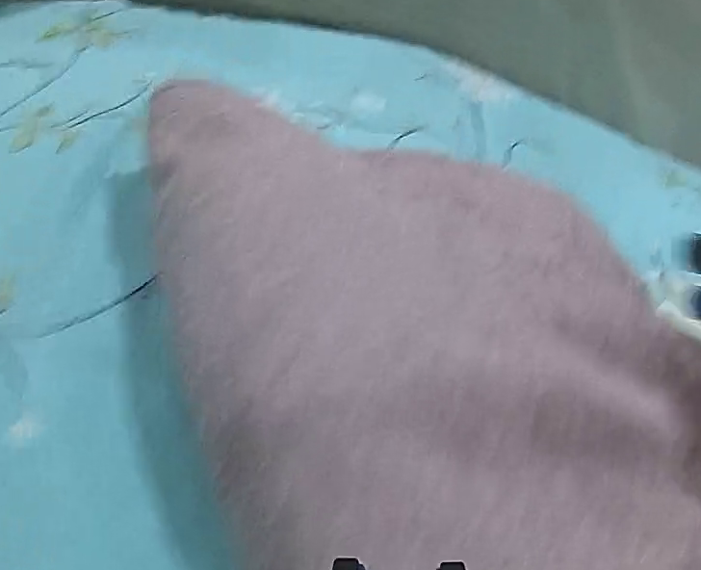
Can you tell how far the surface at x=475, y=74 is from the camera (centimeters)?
Estimated at 54.6cm.

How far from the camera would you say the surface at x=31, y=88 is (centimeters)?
36.0cm.

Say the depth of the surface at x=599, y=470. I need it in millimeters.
Depth: 198mm.

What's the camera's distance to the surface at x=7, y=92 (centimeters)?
Roughly 35.3cm from the viewpoint.

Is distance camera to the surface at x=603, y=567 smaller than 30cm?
yes

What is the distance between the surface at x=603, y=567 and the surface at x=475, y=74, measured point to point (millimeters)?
Best guess: 482mm.

